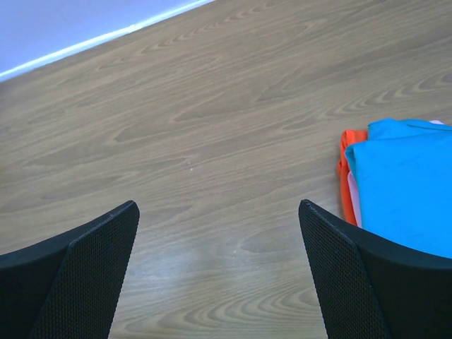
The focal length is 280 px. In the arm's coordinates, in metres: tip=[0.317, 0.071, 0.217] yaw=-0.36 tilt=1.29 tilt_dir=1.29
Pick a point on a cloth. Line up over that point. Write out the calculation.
Cloth: pixel (400, 169)
Where the gripper would land: (271, 252)
Gap right in the picture ≈ 0.132 m
Gap up in the picture ≈ 0.056 m
Picture right, in the arm's axes = (cos(yaw), sin(yaw)) = (cos(-0.36), sin(-0.36)) = (0.936, -0.352)
Picture up, in the arm's axes = (-sin(yaw), cos(yaw)) = (0.352, 0.936)
Move = gap right × picture right + gap up × picture up = 0.132 × (0.936, -0.352) + 0.056 × (0.352, 0.936) = (0.143, 0.006) m
Target = tip + move = (0.317, 0.071) + (0.143, 0.006) = (0.460, 0.077) m
Distance to move = √(0.143² + 0.006²) = 0.143 m
Lined up to begin with (within 0.02 m)? 0.143 ≥ 0.02, so no
